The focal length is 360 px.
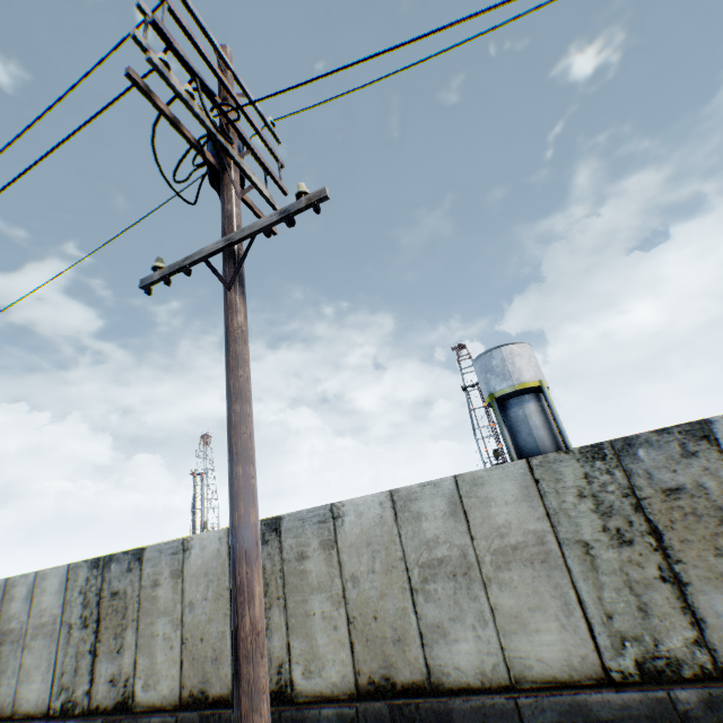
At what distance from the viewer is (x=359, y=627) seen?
608 cm

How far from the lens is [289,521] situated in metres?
7.19

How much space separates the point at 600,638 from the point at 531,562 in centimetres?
114

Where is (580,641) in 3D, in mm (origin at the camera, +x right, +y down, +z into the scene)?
(3016, 3858, 4988)

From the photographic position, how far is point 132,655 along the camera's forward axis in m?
7.52

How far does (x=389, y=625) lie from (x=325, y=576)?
1.34 metres

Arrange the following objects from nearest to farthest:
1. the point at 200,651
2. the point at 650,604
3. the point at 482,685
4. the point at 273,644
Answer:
the point at 650,604, the point at 482,685, the point at 273,644, the point at 200,651

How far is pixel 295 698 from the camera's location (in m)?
6.09

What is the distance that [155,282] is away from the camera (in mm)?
3984

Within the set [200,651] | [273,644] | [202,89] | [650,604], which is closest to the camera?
[202,89]

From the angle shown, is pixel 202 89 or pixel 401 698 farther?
pixel 401 698

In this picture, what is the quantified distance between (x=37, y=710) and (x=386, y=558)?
29.0ft

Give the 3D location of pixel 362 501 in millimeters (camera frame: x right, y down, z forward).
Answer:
(11, 2616, 6777)

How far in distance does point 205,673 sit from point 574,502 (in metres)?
7.36

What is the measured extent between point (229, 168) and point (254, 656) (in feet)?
15.2

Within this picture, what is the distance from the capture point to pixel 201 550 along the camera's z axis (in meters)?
7.72

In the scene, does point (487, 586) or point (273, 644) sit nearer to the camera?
point (487, 586)

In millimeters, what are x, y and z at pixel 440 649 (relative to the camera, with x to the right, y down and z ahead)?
(1208, 4424, 5562)

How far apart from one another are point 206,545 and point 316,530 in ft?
8.81

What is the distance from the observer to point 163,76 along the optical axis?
3396 mm

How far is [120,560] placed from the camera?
27.7 ft

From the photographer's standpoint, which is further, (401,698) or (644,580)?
(401,698)

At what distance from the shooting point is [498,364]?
23891 mm
